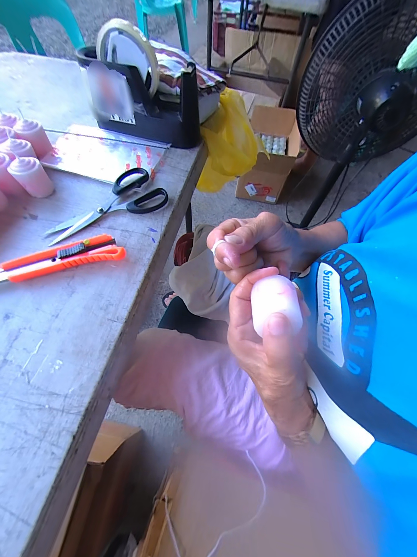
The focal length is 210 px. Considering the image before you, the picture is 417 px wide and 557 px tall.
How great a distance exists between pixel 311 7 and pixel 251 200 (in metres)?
0.782

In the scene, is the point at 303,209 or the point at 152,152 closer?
the point at 152,152

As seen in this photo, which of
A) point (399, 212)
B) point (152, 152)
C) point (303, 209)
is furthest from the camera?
point (303, 209)

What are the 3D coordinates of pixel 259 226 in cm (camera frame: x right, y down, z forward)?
(4.5, -4.6, 19.0)

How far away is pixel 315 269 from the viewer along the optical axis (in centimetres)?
25.6

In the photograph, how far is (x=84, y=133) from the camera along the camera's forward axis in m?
0.384

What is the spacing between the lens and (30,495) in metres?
0.174

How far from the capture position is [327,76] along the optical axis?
0.622 m

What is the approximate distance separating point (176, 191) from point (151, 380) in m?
0.287

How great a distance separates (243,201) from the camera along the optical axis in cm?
134.9

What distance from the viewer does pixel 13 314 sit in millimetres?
236

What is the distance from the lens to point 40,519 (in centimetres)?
17.0

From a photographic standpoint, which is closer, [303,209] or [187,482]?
[187,482]

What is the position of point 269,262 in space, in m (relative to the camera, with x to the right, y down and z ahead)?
(0.063, -0.016, 0.224)

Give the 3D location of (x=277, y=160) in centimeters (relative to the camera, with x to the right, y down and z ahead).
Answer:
(34.6, -58.9, 107.3)

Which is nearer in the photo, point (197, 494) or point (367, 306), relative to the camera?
point (367, 306)

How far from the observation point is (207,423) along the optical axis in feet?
1.009

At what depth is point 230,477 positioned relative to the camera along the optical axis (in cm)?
29.2

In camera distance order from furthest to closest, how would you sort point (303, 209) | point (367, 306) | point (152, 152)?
point (303, 209) → point (152, 152) → point (367, 306)

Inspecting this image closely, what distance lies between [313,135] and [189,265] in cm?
72.2

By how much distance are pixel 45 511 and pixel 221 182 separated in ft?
1.877

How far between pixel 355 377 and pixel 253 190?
1266 mm

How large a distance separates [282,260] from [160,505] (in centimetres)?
56.2
